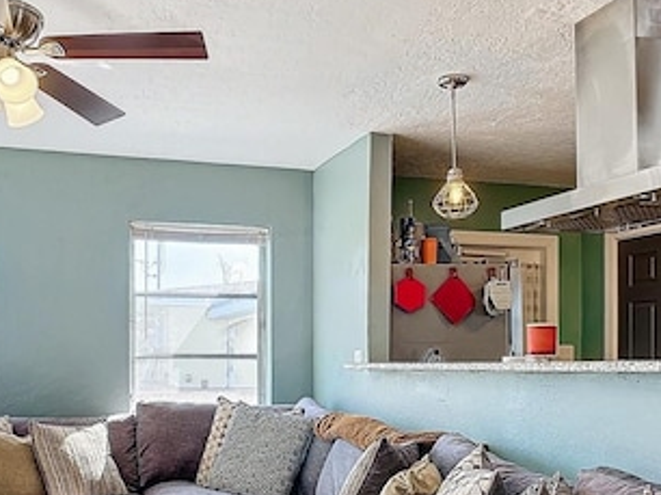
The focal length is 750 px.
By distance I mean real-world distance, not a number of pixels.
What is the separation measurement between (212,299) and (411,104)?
1.90 metres

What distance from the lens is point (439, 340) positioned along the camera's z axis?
4.40 m

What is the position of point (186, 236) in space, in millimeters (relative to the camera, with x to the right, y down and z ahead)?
(-967, -66, 5001)

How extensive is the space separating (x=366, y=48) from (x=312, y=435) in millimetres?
1934

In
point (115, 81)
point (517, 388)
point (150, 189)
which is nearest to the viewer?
point (517, 388)

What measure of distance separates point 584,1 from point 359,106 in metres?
1.30

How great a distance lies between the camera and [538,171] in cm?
553

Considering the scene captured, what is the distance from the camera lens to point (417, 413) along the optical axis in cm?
360

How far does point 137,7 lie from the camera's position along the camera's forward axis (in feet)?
9.09

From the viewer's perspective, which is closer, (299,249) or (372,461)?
(372,461)

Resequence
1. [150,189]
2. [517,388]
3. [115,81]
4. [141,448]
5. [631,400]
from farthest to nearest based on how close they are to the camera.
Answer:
[150,189]
[141,448]
[115,81]
[517,388]
[631,400]

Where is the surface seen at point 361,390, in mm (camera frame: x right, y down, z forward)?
(175, 828, 4319)

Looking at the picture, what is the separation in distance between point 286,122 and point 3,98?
1.93m

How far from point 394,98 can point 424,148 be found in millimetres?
1016

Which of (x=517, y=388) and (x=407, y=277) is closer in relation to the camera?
(x=517, y=388)

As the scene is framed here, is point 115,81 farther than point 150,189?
No

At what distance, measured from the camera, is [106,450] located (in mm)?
3925

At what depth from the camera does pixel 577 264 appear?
5942 mm

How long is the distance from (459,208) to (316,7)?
1.24 metres

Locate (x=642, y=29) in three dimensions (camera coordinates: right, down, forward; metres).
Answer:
(1.05, -0.73, 2.83)

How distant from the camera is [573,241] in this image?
5962 mm

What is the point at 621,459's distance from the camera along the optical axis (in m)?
2.28

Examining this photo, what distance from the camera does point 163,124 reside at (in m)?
4.16
